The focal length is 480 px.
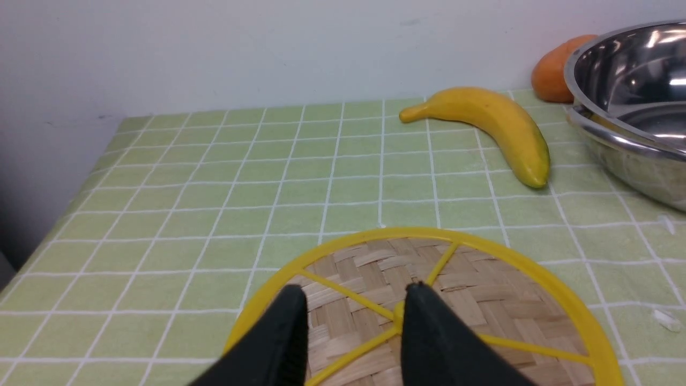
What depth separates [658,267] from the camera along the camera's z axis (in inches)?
12.54

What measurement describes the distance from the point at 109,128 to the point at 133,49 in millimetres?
118

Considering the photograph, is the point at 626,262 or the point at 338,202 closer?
the point at 626,262

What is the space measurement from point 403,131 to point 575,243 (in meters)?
0.211

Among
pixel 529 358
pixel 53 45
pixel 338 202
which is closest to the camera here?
pixel 529 358

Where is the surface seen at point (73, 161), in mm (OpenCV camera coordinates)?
(-356, -49, 635)

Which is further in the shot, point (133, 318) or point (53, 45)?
point (53, 45)

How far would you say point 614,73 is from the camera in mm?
460

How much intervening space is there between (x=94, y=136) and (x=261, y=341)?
0.612 meters

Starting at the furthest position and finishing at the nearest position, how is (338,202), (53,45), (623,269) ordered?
(53,45), (338,202), (623,269)

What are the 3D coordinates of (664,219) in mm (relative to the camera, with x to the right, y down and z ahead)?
(232, 15, 353)

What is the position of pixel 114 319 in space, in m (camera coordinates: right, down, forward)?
(-0.161, 0.084, 0.340)

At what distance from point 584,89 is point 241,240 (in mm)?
319

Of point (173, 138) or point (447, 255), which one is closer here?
point (447, 255)

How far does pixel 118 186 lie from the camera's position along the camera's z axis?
0.477 m

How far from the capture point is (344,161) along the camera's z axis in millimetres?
466

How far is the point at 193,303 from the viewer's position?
1.127 feet

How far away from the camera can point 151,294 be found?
0.355 metres

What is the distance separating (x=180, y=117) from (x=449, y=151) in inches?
12.78

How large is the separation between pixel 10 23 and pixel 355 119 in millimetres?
382

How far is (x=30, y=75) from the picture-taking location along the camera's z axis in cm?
55.8

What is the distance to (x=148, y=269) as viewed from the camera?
37.7cm

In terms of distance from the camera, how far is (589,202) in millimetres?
378
